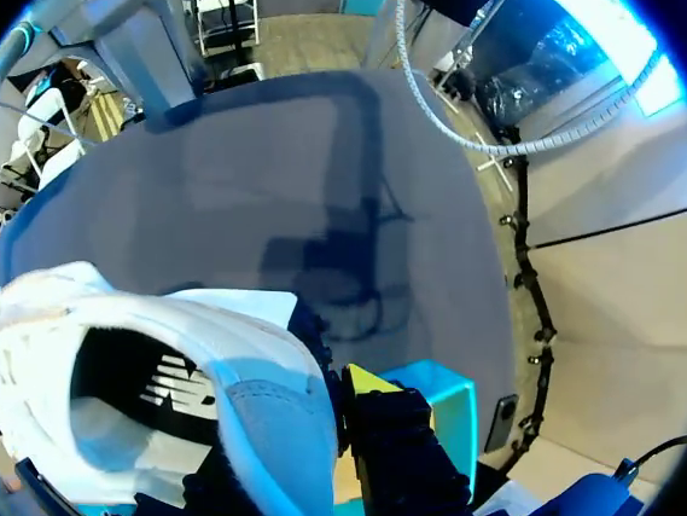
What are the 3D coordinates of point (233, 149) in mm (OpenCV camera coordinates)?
(-205, -209, 422)

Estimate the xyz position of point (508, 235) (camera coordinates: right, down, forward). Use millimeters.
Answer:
(1096, -161, 1431)

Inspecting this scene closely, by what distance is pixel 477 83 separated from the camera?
1463mm

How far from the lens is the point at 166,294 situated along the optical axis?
368mm

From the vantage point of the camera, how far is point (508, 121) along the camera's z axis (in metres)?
1.399

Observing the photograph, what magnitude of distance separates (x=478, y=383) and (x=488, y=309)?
16.0cm

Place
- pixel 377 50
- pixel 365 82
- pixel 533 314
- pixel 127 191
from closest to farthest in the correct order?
pixel 127 191, pixel 365 82, pixel 377 50, pixel 533 314

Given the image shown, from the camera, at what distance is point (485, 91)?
1.432 metres

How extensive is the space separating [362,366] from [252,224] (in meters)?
0.307

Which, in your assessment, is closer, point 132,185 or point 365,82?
point 132,185

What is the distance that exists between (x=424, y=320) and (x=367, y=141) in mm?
356

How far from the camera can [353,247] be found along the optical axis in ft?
1.423

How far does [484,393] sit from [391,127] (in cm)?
60.7

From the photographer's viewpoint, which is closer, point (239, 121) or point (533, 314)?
point (239, 121)

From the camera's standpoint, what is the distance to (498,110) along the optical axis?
141.7cm

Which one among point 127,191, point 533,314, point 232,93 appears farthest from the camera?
point 533,314

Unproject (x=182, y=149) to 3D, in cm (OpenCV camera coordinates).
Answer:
(-31.7, -22.3, 40.5)

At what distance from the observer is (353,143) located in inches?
18.18

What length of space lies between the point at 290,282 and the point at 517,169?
1953 millimetres

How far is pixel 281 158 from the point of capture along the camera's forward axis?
17.11 inches

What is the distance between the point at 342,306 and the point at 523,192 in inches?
71.64

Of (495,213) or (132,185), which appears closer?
(132,185)

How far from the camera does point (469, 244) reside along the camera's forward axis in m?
0.475
